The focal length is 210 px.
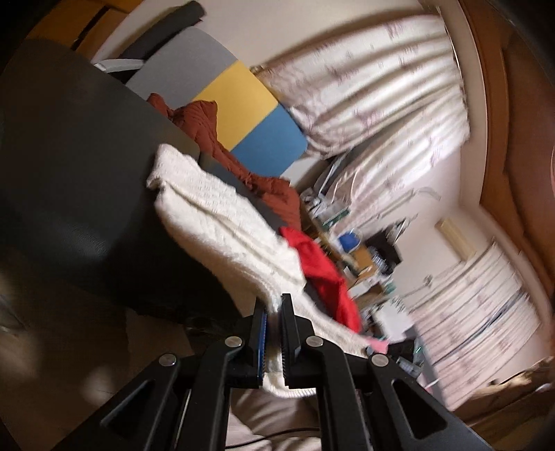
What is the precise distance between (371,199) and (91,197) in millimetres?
2026

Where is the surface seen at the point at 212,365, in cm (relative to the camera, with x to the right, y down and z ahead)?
(-2.0, 4.2, 6.1)

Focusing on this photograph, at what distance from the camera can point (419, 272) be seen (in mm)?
2658

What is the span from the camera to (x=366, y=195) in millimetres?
1773

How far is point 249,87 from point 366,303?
120.98 inches

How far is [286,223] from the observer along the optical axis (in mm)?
957

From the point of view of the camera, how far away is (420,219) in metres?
2.483

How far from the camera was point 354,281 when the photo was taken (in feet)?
7.231

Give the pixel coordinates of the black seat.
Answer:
[69, 173]

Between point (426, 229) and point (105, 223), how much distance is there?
11.987 feet

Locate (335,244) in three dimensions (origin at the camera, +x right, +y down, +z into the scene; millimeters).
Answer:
(546, 20, 1778)

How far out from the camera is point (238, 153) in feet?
3.787

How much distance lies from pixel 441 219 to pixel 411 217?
873mm

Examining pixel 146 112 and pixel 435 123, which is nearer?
pixel 146 112

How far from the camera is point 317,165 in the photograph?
167.3 centimetres

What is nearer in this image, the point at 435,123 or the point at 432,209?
the point at 435,123

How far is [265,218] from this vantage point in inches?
30.09

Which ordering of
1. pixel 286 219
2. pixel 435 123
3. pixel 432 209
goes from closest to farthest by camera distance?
pixel 286 219
pixel 435 123
pixel 432 209
